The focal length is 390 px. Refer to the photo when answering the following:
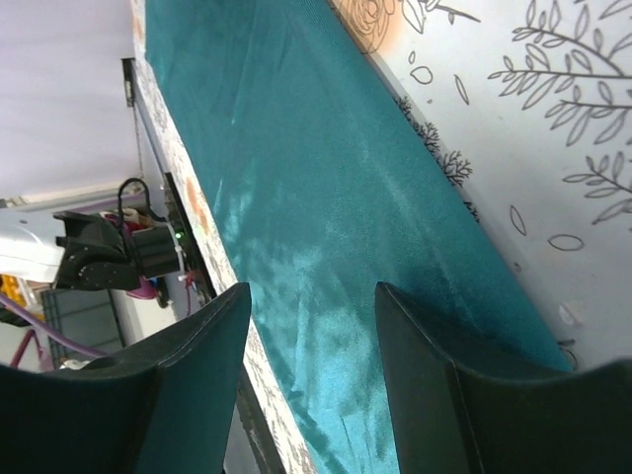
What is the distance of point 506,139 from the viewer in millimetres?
94

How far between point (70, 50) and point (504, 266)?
65.1 cm

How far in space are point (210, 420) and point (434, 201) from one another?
3.33 inches

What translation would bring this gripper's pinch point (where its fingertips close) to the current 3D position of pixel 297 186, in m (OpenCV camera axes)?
(-0.008, -0.046, 0.039)

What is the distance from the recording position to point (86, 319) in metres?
2.189

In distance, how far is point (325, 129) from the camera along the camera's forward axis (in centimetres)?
15.6

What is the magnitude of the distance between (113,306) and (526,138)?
8.377 feet

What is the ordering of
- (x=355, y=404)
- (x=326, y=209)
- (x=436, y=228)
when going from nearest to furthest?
(x=436, y=228) → (x=326, y=209) → (x=355, y=404)

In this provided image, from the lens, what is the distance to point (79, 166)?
0.716 meters

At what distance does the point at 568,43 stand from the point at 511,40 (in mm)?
13

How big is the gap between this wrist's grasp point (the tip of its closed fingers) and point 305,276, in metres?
0.056

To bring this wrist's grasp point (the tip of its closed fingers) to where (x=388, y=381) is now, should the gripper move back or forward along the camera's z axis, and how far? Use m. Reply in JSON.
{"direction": "back", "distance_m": 0.022}

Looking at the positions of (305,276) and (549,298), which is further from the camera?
(305,276)

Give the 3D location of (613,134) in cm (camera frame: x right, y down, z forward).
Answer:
(5.8, -2.1, 7.4)

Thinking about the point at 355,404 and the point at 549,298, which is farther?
the point at 355,404

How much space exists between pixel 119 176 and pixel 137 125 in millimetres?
152

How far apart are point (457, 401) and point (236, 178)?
224mm

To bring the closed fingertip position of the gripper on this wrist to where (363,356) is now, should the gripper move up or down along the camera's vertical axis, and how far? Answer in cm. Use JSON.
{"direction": "down", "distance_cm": 3.2}

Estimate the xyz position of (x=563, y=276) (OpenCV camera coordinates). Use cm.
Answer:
(5.7, 0.8, 8.9)

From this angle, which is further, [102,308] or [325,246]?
[102,308]

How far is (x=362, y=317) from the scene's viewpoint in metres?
0.165

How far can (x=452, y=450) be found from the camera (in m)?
0.069

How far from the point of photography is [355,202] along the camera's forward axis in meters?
0.150

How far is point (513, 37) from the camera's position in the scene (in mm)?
86

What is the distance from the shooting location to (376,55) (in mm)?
125

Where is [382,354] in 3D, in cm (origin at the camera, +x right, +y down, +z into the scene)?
(2.4, 4.0, 13.8)

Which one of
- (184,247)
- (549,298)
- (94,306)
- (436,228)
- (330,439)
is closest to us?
(549,298)
